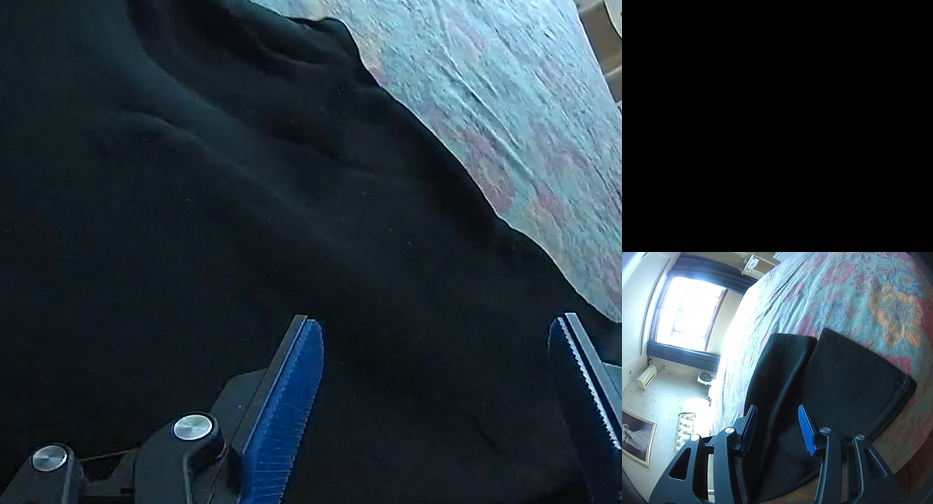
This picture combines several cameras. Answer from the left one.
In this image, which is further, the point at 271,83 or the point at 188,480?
the point at 271,83

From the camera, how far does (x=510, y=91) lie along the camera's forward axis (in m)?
0.50

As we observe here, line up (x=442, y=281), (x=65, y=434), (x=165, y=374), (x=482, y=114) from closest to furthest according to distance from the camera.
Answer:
1. (x=65, y=434)
2. (x=165, y=374)
3. (x=442, y=281)
4. (x=482, y=114)

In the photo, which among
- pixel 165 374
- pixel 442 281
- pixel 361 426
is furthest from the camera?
pixel 442 281

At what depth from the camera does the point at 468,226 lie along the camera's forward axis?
29.8 cm

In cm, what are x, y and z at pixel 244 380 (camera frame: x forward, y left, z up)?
(10.1, 1.4, -2.5)

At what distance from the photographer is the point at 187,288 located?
162mm

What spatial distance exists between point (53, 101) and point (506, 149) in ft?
1.22

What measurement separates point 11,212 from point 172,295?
0.183ft

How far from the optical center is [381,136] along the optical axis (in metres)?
0.26

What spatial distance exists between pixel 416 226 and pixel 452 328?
0.06 meters

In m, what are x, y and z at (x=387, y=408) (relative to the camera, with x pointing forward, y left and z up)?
(0.207, -0.030, -0.065)

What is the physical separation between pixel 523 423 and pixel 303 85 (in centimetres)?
21.7

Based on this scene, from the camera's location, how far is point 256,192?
0.19m

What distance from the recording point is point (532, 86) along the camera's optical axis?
22.81 inches

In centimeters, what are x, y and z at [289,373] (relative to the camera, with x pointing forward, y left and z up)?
(10.4, 0.5, -2.4)

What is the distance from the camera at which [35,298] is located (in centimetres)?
12.7

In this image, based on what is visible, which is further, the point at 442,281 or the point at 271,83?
the point at 442,281

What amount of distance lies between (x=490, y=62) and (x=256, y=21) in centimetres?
35.2

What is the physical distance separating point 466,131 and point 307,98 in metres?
0.19

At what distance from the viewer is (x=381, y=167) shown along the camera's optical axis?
0.26 metres

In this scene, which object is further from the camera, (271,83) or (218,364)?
(271,83)

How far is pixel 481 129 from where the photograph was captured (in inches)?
15.51
